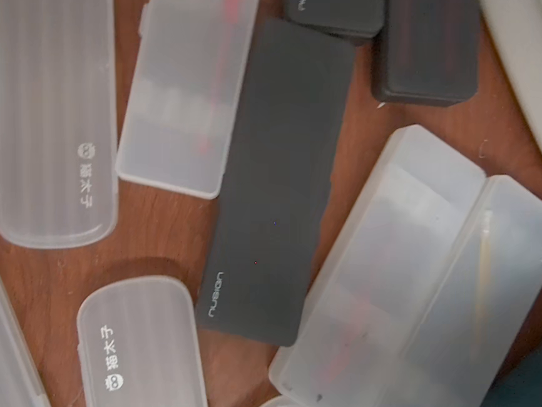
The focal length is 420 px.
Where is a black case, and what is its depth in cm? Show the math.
Location: (301, 64)
Opposite edges: (244, 335), (308, 29)
Span in pixels = √((308 − 244)² + (335 − 29)²) = 313 px
Actual span ≈ 19.5 cm
Distance from the camera = focal length × actual span ÷ span in pixels = 420 × 19.5 ÷ 313 = 26.2 cm
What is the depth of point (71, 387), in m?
0.284
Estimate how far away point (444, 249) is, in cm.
30.3
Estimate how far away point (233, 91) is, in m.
0.280
